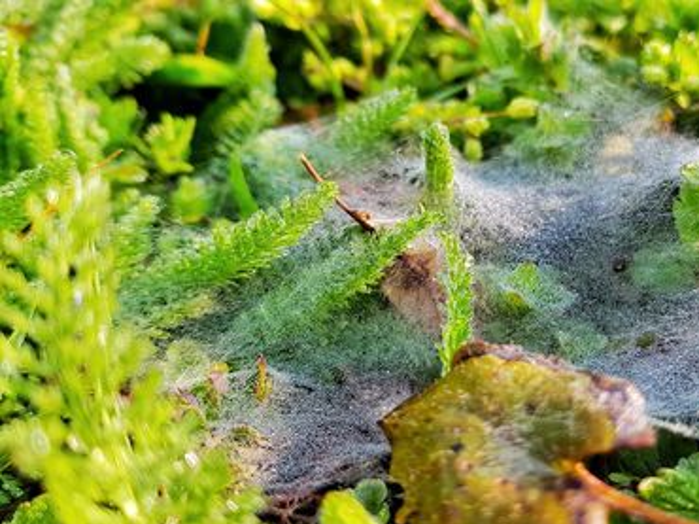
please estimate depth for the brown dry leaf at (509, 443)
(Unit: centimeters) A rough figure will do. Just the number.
24
